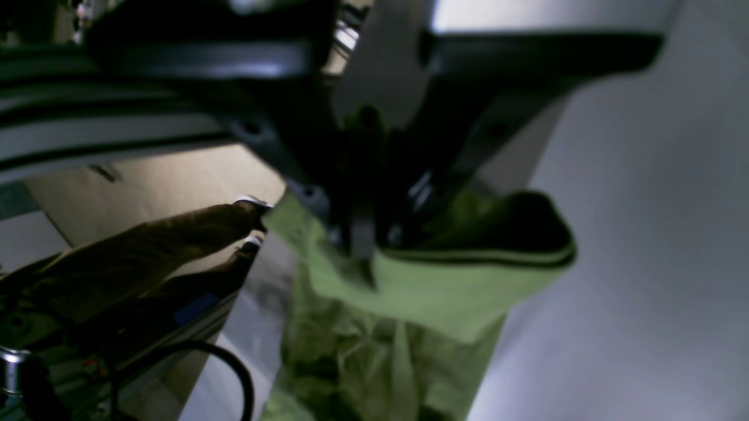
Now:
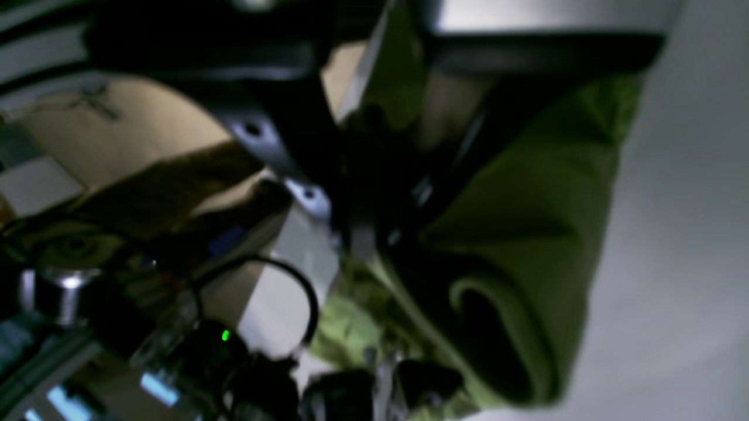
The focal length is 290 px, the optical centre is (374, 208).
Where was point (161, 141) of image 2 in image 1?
[154, 203]
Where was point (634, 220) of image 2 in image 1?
[562, 325]
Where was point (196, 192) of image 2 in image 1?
[173, 257]
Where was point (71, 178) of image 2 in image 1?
[59, 235]
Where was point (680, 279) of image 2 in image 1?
[620, 391]
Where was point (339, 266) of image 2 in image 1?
[287, 355]
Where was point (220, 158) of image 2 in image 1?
[204, 223]
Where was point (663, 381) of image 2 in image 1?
out of view
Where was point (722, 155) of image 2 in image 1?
[642, 266]
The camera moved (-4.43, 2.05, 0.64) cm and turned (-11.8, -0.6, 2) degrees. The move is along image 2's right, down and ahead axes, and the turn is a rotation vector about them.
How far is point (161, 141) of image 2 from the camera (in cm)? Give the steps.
Same point in image 1: (154, 203)
Lens distortion: too large to triangulate
Depth: about 152.7 cm
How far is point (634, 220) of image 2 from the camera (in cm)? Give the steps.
Same point in image 1: (562, 325)
Lens distortion: too large to triangulate
Depth: about 20.3 cm
